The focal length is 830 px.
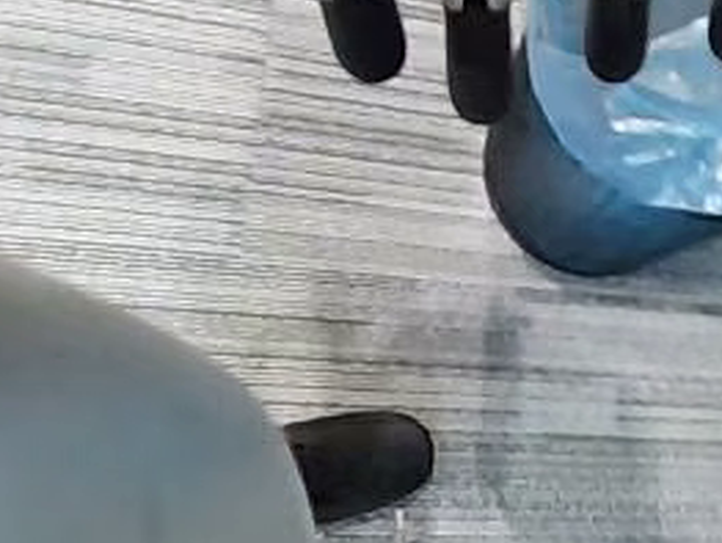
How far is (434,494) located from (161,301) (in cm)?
21.1

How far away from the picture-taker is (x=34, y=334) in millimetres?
118

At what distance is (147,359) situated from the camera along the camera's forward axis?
0.133m

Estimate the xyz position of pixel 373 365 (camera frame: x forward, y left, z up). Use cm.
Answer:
(56.6, -1.1, -6.1)

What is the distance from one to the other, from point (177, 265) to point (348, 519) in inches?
7.62

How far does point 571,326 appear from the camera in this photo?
578 mm

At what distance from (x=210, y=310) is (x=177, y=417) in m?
0.440

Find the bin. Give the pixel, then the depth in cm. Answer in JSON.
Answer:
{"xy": [615, 130], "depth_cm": 31.0}

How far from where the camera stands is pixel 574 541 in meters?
0.552

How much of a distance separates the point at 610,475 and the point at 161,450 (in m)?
0.491

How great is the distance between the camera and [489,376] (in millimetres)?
568

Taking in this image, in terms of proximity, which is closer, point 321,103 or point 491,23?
point 491,23

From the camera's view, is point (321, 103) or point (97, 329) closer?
point (97, 329)

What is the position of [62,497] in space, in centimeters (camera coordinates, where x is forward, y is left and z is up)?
(11.3, 3.4, -2.7)

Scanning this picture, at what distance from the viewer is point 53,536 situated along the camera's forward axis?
0.111m

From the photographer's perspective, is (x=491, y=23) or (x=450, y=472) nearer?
(x=491, y=23)

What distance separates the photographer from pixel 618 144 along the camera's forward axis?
0.311 m

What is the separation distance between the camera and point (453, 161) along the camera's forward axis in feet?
1.950
